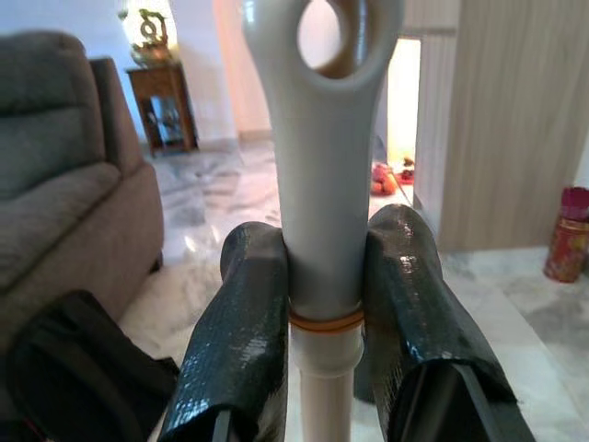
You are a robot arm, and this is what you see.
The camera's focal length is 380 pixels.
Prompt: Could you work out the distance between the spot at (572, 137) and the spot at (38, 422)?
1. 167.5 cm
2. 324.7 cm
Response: 1

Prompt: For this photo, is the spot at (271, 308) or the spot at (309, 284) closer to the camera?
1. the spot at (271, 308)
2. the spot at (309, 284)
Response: 1

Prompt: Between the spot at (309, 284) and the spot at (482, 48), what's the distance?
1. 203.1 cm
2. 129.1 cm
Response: 2

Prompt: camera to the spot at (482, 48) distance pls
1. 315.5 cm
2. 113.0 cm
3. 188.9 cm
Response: 2

